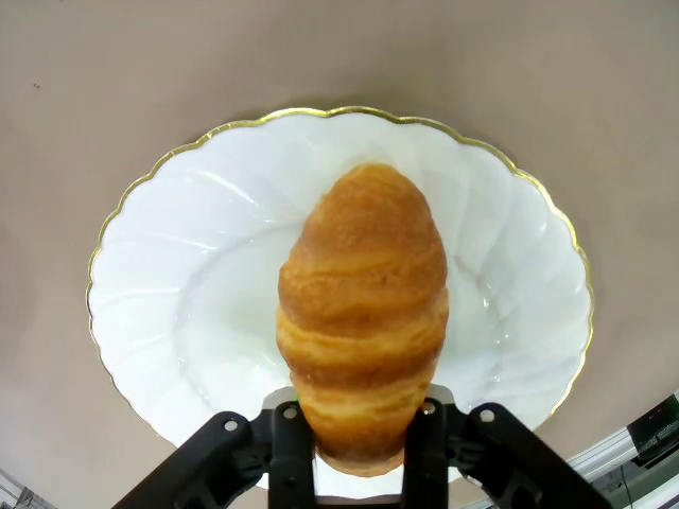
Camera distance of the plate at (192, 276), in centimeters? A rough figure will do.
13 centimeters
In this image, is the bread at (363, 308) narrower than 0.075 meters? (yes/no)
yes
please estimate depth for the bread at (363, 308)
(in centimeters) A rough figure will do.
9 centimeters
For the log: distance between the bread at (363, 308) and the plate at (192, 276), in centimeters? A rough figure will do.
7 centimeters
